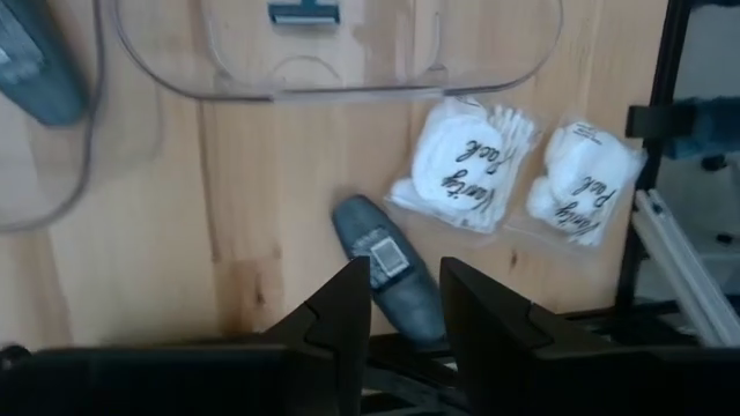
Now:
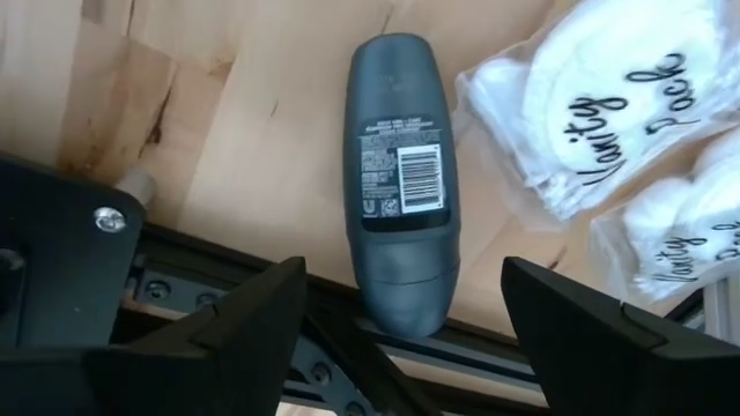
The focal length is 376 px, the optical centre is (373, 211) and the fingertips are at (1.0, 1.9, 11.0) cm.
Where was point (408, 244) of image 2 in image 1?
[402, 288]
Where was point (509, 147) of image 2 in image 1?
[431, 215]
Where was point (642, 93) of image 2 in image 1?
[470, 162]
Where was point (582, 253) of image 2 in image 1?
[526, 244]
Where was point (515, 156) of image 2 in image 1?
[437, 218]
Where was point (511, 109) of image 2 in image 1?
[417, 199]
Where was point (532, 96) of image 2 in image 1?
[421, 190]
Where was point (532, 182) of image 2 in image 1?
[456, 224]
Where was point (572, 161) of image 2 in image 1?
[465, 205]
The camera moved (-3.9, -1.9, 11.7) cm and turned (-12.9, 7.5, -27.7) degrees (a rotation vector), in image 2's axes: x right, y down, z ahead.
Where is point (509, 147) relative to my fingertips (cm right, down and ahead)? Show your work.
Match in image 1: (431, 215)
Lens distortion: small
Without the rotation = (431, 215) rotated by (12.9, -7.5, 27.7) degrees = (395, 148)
Disparity in x = 395 - 509 = -114 px
Pixels from centre = 395 - 373 = 22 px
Depth = (focal length * move right - pixels from centre * move ahead) / disparity = (376 * (-3.9) - 22 * 11.7) / (-114) = (-1466.4 - 257.4) / (-114) = -1723.8 / (-114) = 15.1 cm
Right of the camera = (x - centre x) * depth / focal length = (509 - 373) * 15.1 / 376 = 5.5 cm
Down from the camera = (y - centre y) * depth / focal length = (147 - 211) * 15.1 / 376 = -2.6 cm
From the fingertips = (right, down, depth) - fingertips = (5.5, -2.6, 15.1) - (1.0, 1.9, 11.0) = (4.5, -4.5, 4.1) cm
Between the fingers? no
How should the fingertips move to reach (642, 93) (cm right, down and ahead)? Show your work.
Match in image 1: (470, 162)
Lens distortion: small
Without the rotation = (470, 162) rotated by (12.9, -7.5, 27.7) degrees = (455, 119)
Disparity in x = 455 - 642 = -187 px
Pixels from centre = 455 - 373 = 82 px
Depth = (focal length * move right - pixels from centre * move ahead) / disparity = (376 * (-3.9) - 82 * 11.7) / (-187) = (-1466.4 - 959.4) / (-187) = -2425.8 / (-187) = 13.0 cm
Right of the camera ≈ 9.5 cm
Down from the camera ≈ -4.2 cm
From the fingertips = (right, down, depth) - fingertips = (9.5, -4.2, 13.0) - (1.0, 1.9, 11.0) = (8.5, -6.1, 2.0) cm
Between the fingers? no
